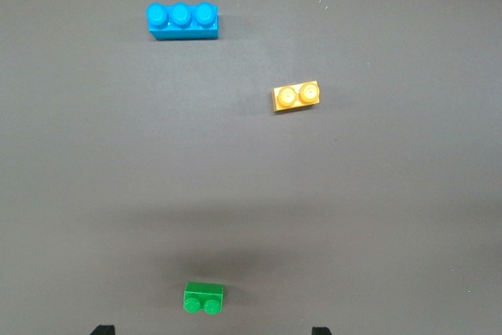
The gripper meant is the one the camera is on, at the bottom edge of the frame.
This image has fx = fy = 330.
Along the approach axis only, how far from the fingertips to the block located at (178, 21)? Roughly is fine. Around 0.30 metres.
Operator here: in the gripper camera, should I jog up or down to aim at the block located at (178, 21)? Up.
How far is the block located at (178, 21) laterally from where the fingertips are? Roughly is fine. Left by 0.07 metres.
